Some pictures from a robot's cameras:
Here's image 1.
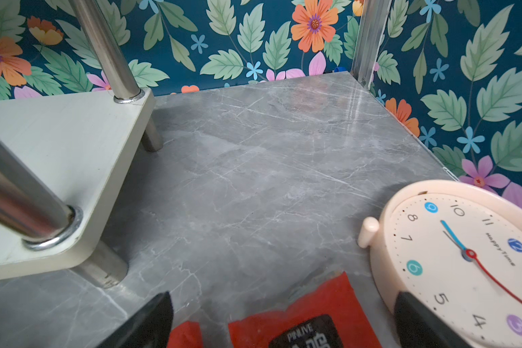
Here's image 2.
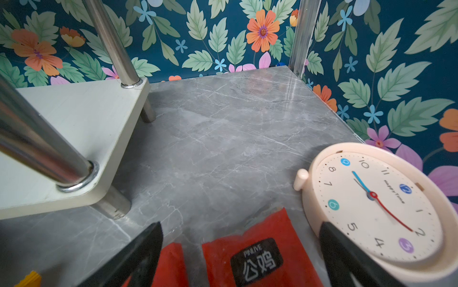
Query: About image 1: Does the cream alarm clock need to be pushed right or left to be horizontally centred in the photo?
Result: left
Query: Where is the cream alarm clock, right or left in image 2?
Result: right
